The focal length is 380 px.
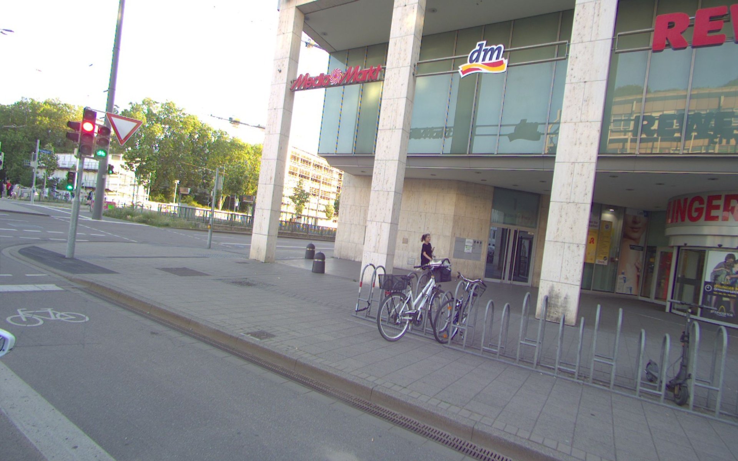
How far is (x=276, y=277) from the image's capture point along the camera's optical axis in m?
11.1

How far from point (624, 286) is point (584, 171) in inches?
492

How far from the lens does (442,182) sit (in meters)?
17.1

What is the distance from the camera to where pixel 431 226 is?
17217 millimetres

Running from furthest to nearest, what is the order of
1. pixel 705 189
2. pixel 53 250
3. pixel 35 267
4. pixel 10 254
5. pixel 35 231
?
1. pixel 35 231
2. pixel 705 189
3. pixel 53 250
4. pixel 10 254
5. pixel 35 267

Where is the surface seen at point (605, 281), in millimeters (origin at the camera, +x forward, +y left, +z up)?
(20231, -12525, -2109)

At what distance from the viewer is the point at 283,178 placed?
14.3m

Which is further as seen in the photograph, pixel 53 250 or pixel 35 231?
pixel 35 231

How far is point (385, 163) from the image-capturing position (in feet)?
37.8

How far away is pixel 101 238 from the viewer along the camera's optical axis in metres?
15.0

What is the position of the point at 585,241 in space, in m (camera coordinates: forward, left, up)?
(8.66, -4.90, -0.01)

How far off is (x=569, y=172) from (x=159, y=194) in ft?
283

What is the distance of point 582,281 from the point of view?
8.66 m

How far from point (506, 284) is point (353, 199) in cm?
828

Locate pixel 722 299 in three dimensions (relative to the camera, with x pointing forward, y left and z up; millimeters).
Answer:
(12079, -11195, -1782)

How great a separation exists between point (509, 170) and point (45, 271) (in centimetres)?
1320

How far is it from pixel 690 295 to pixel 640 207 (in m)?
4.12

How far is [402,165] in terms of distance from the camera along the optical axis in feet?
37.8

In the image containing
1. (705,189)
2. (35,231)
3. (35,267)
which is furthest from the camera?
(35,231)

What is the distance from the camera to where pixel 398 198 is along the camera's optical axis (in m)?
11.5

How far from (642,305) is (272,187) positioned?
15269 millimetres

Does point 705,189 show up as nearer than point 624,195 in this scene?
Yes

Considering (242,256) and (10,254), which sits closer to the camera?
(10,254)
